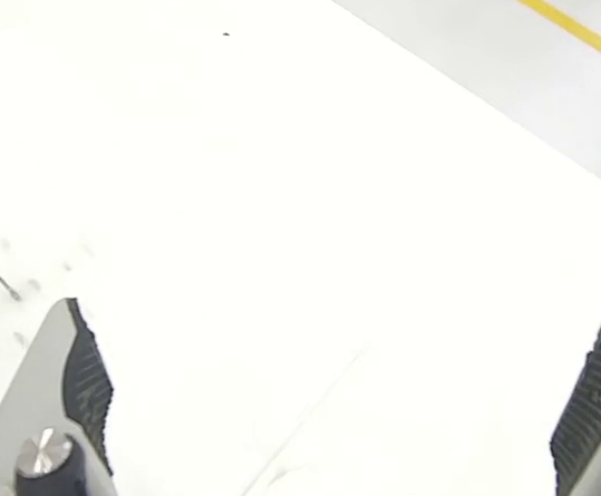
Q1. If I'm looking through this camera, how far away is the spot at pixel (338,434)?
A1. 25.0 centimetres, roughly.

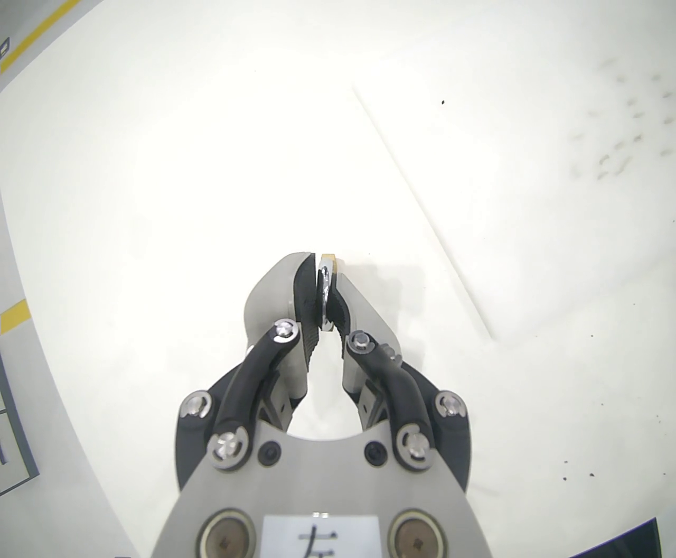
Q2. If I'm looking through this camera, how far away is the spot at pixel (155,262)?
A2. 19.6 centimetres, roughly.

